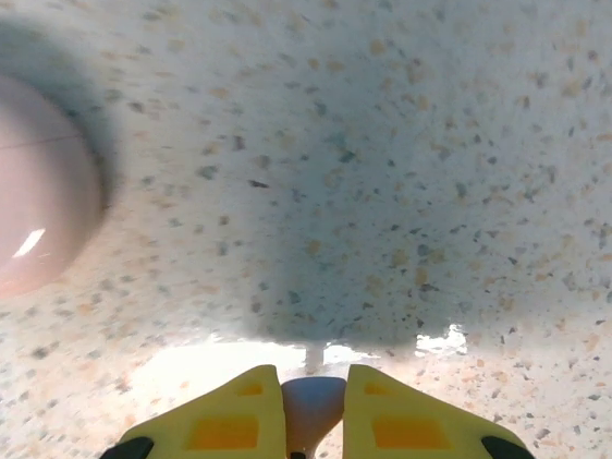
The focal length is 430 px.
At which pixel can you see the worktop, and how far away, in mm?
(416, 164), 93 mm

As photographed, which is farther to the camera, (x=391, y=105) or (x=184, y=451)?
(x=391, y=105)

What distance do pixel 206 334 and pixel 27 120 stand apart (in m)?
0.062

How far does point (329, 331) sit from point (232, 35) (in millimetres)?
71

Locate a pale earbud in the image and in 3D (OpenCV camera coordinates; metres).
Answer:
(309, 420), at (0.001, 0.040, 0.088)

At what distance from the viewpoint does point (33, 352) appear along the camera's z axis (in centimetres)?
11.5

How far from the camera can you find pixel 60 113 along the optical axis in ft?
0.295

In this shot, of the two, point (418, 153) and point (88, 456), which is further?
point (88, 456)

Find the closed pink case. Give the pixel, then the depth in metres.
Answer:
[13, 208], 0.083 metres

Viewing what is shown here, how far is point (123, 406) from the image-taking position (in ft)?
0.385

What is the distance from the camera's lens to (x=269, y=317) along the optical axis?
0.348 ft

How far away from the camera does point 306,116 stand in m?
0.093

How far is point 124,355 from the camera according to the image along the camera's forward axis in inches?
4.45

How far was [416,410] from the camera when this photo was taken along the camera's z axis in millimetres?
71

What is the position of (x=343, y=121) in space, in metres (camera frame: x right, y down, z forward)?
(0.008, -0.023, 0.092)

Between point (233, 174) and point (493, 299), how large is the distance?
2.65 inches

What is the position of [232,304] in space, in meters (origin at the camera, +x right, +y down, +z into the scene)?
(-0.018, 0.019, 0.106)

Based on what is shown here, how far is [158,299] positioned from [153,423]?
0.144 feet

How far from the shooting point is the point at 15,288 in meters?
0.092

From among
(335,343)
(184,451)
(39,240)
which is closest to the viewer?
(184,451)
